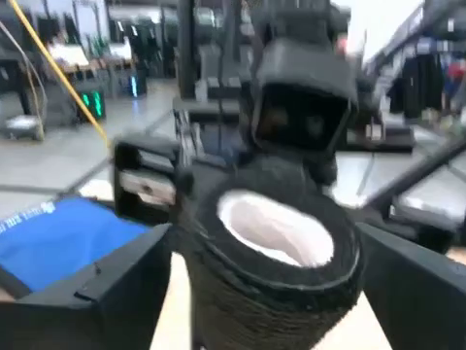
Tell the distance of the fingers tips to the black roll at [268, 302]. Estimated at 35 millimetres.
